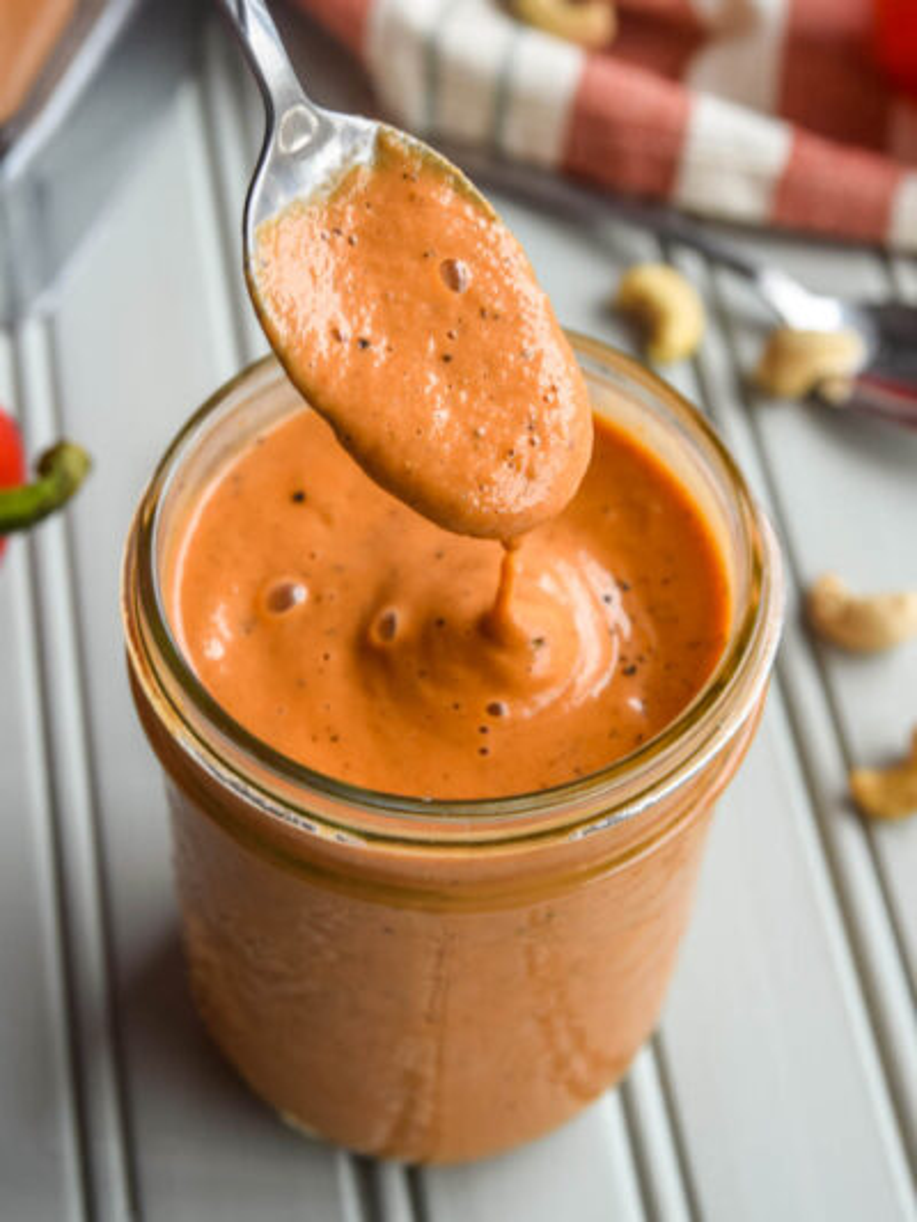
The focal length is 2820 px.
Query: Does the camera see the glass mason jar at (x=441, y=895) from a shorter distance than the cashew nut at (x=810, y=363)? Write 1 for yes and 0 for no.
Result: 1
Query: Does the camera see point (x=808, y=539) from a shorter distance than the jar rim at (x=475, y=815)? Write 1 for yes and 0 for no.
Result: 0
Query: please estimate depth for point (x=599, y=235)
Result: Roughly 55.1 cm.
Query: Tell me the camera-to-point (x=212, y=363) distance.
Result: 52.7 cm or so.
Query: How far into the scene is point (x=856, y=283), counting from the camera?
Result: About 55.0 cm.
